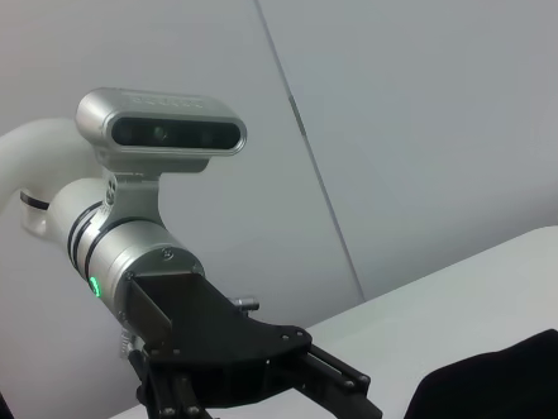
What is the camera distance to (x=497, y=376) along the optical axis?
586 mm

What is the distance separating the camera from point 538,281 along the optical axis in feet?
2.354

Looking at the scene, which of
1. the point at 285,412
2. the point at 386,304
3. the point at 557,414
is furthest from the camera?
the point at 386,304

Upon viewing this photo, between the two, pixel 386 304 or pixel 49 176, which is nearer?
pixel 49 176

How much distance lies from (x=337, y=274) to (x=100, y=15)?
15.00 inches

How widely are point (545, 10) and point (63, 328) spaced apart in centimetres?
62.2

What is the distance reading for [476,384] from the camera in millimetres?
585

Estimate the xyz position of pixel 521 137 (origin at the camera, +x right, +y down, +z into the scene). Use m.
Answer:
(0.271, -0.081, 0.862)

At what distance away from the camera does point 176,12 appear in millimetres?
770

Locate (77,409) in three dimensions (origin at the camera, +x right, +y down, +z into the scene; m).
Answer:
(-0.225, 0.224, 0.863)

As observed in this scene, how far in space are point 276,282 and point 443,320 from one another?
0.734 feet

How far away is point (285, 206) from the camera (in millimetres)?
851

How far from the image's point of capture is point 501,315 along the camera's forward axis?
684 mm

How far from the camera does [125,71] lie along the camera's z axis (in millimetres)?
778

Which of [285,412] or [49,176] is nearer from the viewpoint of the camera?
[49,176]

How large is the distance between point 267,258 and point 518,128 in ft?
1.032

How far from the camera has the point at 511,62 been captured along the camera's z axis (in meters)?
0.836

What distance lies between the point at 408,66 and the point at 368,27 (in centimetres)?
6.1

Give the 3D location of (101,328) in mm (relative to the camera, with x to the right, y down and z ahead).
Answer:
(-196, 131, 849)

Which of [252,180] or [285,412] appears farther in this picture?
[252,180]

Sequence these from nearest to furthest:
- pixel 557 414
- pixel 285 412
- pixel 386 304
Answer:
pixel 557 414 < pixel 285 412 < pixel 386 304

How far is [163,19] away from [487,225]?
0.429m

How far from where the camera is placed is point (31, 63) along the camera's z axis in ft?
2.489
